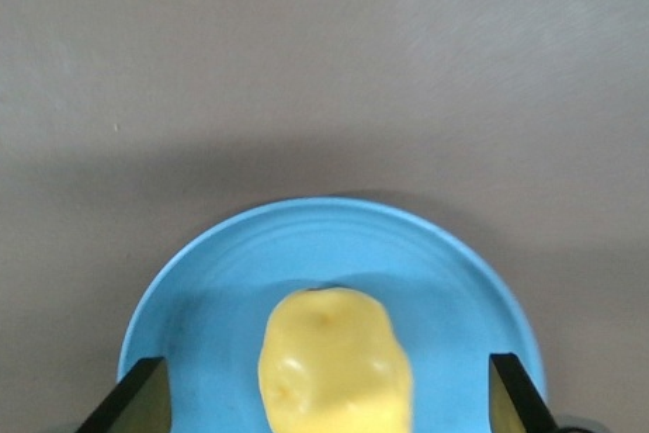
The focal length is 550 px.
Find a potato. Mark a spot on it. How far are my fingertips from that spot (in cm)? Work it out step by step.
Where the fingertips would meet: at (330, 369), depth ≈ 16.4 cm
Potato: at (336, 390), depth ≈ 22.0 cm
Forward = object depth − fingertip depth = 22.0 − 16.4 = 5.6 cm
Right of the fingertips ≈ -0.1 cm
Down from the fingertips ≈ 2.9 cm
Distance = √(forward² + right² + down²) = √(5.6² + (-0.1)² + 2.9²) = 6.3 cm
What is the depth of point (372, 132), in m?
0.25
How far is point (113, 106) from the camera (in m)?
0.26
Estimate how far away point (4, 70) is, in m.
0.26
